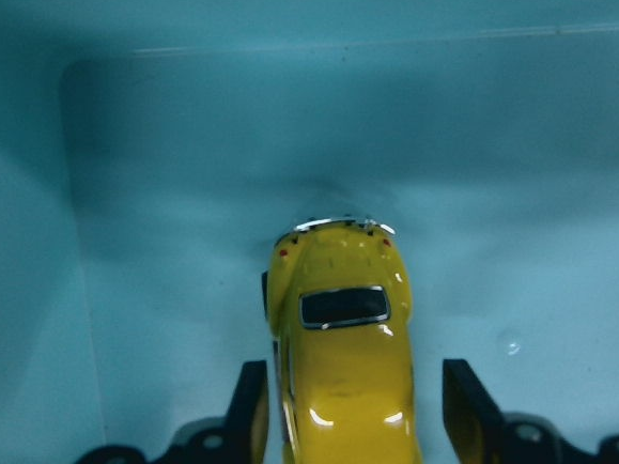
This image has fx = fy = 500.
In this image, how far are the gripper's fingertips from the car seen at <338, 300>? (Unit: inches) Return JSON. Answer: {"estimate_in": 1.2}
